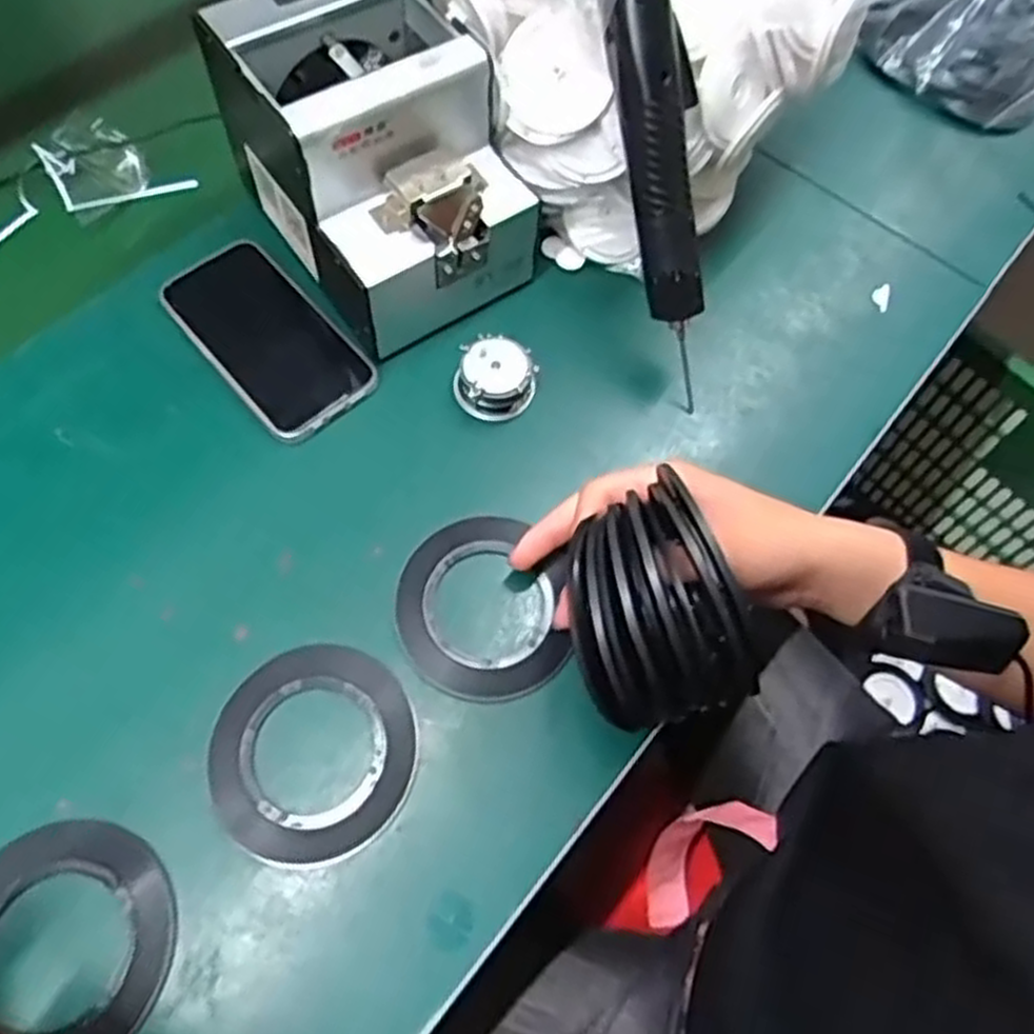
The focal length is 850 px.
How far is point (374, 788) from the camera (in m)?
0.420
